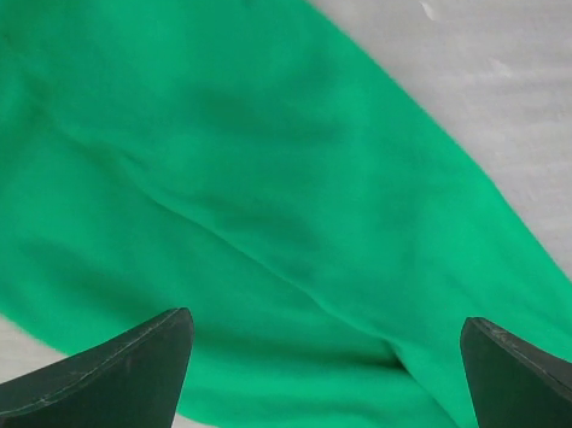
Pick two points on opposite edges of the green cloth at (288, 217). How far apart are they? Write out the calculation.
Physical size ≈ 20.6 cm
Edges: (183, 413), (372, 63)
Apparent size = √((372 - 183)² + (413 - 63)²) = 398 px
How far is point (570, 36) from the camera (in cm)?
25.4
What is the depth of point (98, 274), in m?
0.220
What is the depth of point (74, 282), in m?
0.218
